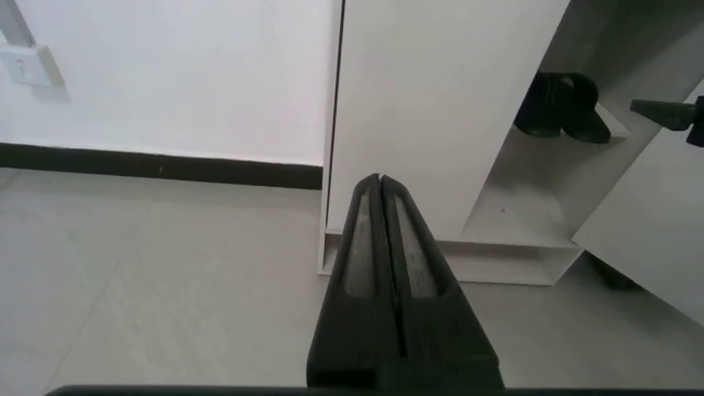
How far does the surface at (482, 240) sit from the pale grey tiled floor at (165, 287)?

Approximately 64.9 cm.

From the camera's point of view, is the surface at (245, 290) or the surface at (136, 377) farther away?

Probably the surface at (245, 290).

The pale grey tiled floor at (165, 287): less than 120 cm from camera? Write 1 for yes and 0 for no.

1

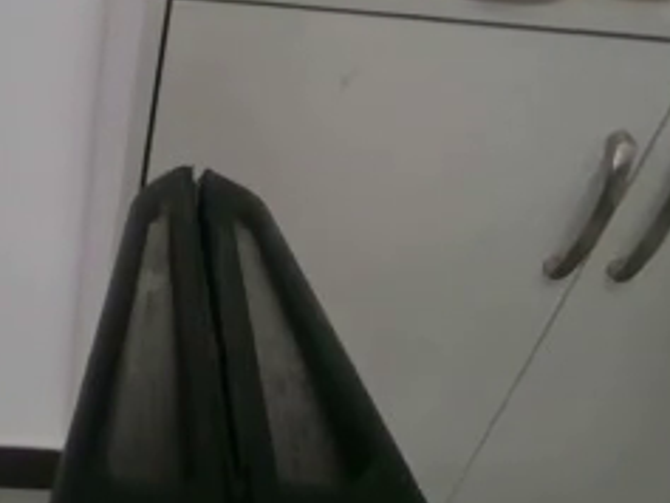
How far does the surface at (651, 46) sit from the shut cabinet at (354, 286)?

Approximately 19.8 cm.

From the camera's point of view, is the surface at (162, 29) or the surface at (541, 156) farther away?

Probably the surface at (541, 156).

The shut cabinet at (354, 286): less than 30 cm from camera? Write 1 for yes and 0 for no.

0

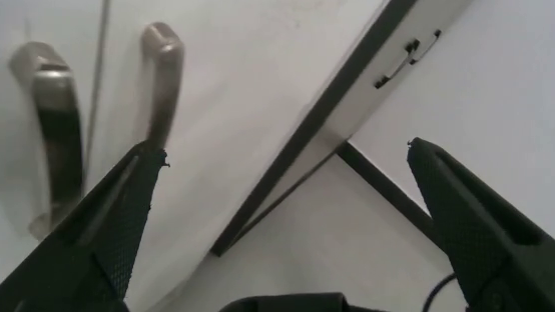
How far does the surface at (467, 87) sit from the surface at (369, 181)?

Approximately 48.0 cm.

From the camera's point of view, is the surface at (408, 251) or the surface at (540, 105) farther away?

Probably the surface at (408, 251).

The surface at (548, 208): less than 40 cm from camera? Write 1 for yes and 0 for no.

0

